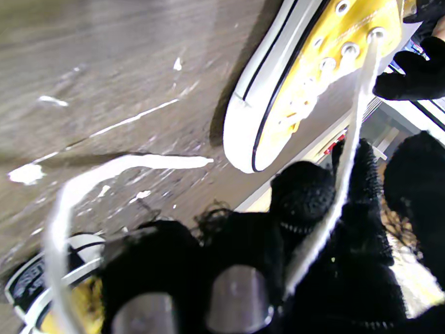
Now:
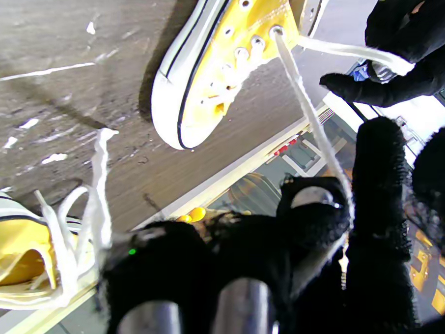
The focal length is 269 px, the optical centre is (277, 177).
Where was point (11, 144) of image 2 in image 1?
[104, 192]
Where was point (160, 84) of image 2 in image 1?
[235, 108]
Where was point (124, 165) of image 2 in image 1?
[195, 188]
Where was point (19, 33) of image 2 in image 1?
[113, 84]
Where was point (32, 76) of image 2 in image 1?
[124, 125]
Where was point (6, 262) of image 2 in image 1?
hidden
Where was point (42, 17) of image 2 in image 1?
[135, 63]
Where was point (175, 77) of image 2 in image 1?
[254, 100]
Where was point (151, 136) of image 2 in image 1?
[220, 158]
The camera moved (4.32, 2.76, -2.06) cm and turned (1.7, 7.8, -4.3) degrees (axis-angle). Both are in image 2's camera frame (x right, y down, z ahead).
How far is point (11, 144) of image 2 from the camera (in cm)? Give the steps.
Match in image 1: (104, 192)
Lens distortion: too large to triangulate
Depth by eye ≈ 18.0 cm
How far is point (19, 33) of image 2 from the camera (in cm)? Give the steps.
Match in image 1: (113, 84)
Lens distortion: too large to triangulate
Depth by eye ≈ 13.4 cm
